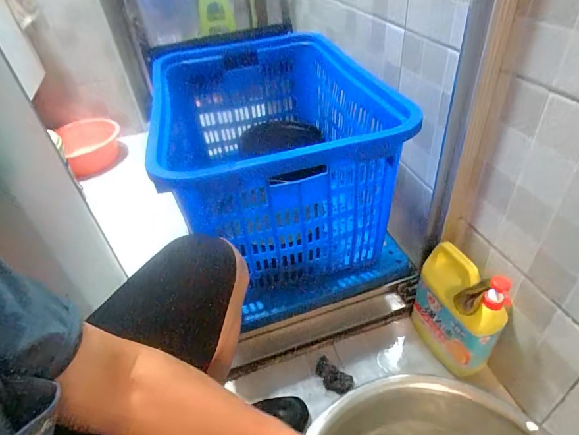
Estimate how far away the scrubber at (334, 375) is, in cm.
84.1
